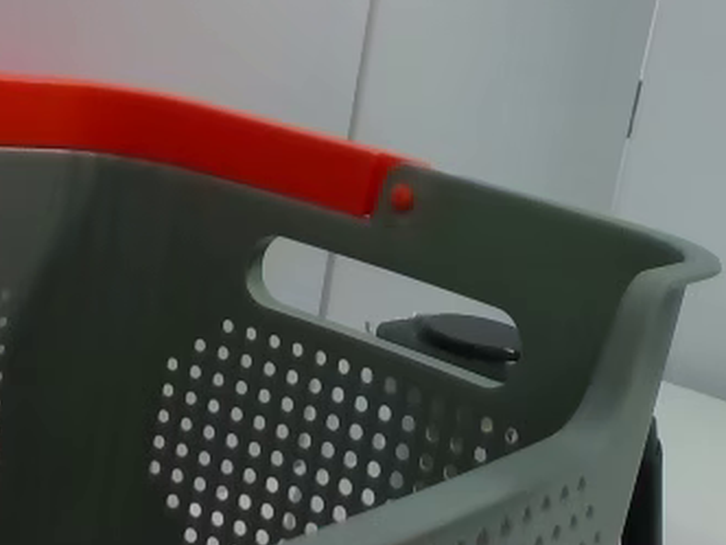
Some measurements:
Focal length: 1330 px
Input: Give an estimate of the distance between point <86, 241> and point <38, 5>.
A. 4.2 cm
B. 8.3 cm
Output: B
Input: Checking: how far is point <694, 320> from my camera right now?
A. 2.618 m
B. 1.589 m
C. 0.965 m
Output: C
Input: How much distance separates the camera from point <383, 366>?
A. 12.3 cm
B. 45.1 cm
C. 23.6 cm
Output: B
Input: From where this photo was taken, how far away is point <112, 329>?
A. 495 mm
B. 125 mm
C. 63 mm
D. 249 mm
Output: A
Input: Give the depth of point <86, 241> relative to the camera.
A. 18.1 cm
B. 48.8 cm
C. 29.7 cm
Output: B
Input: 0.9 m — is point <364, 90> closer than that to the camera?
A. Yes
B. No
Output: A
